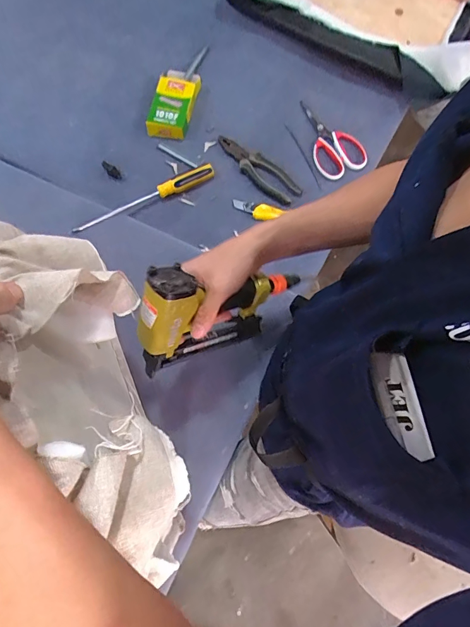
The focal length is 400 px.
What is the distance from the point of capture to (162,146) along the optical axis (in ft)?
2.641

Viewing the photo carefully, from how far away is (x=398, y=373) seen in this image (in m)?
0.214

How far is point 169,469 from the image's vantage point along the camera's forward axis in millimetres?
327

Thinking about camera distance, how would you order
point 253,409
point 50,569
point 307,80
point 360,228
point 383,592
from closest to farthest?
point 50,569, point 360,228, point 253,409, point 383,592, point 307,80

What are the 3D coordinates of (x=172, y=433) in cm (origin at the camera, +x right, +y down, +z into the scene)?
(-10.2, 19.7, 64.8)

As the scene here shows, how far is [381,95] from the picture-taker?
86.2cm

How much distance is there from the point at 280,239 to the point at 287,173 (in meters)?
0.410

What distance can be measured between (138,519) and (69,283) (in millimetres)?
203

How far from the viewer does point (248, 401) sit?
66.2 centimetres

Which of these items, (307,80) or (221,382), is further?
(307,80)

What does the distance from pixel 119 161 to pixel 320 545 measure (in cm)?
127.1

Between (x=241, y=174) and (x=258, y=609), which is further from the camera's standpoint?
(x=258, y=609)

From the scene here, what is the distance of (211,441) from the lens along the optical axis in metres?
0.653

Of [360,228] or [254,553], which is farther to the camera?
[254,553]

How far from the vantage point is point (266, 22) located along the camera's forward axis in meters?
0.930

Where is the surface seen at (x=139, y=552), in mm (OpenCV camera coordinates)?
(-73, 183, 303)

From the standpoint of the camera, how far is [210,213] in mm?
781

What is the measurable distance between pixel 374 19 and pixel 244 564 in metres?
1.528

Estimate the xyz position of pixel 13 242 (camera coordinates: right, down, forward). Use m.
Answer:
(-0.207, -0.066, 0.371)

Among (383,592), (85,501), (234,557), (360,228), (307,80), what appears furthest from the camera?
(234,557)

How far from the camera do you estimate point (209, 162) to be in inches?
31.24

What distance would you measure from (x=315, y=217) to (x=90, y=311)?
27.1 centimetres

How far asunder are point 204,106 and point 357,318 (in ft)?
2.333
